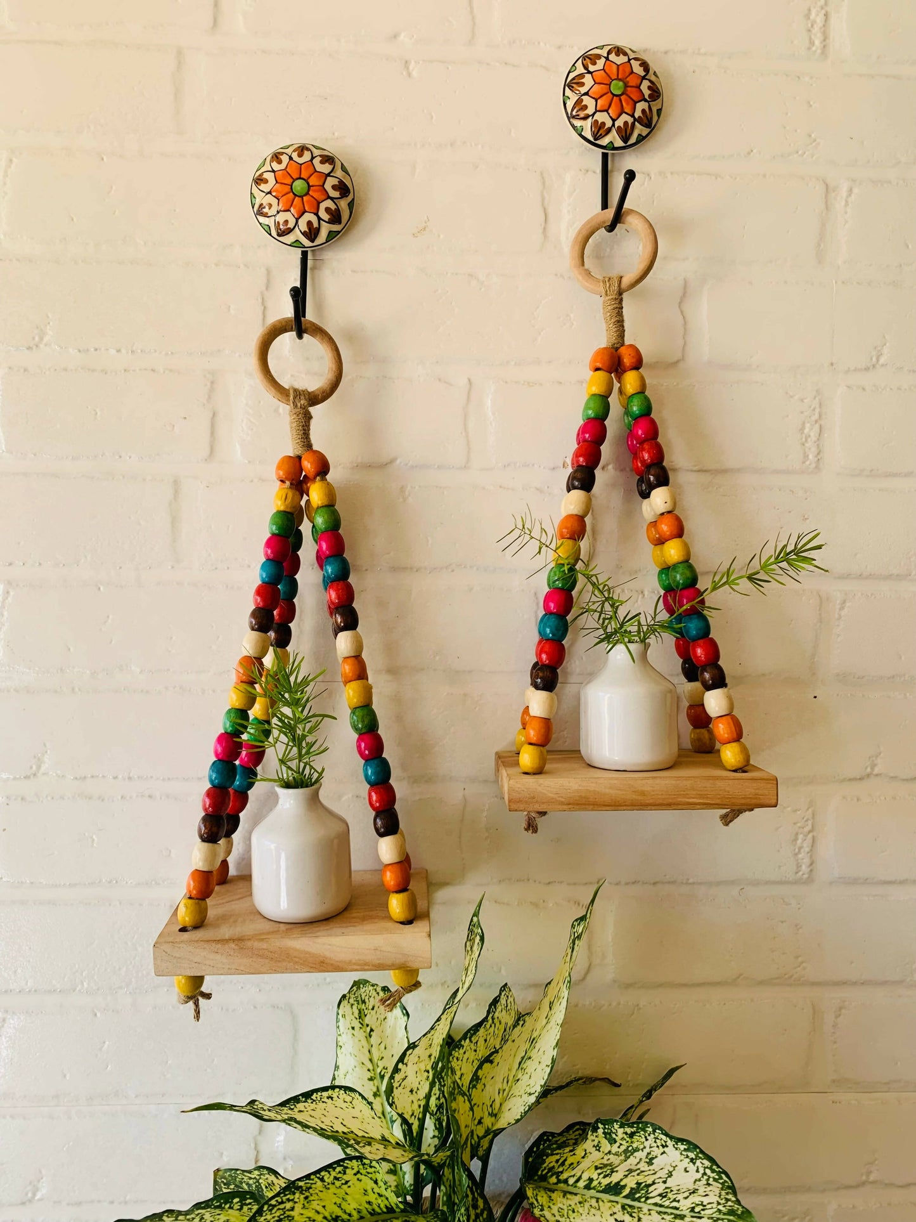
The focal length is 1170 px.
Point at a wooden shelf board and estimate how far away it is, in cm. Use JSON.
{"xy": [297, 943], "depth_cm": 69.5}
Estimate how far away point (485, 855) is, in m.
0.81
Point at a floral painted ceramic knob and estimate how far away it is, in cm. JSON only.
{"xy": [302, 196], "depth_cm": 76.9}
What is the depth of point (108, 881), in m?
0.80
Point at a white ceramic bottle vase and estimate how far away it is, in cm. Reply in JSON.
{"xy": [300, 859], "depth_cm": 70.6}
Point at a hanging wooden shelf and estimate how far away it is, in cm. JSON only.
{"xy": [632, 786], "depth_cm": 70.9}
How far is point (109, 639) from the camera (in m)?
0.80
